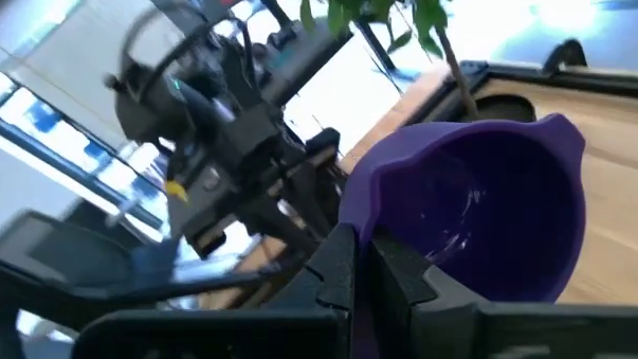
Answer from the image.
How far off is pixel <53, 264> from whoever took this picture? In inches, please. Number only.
72
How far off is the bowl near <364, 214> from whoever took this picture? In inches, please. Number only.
4
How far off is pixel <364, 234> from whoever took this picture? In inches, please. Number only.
4
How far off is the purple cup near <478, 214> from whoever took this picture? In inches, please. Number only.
6
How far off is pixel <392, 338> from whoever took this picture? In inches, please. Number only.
3
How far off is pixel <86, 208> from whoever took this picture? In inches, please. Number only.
119
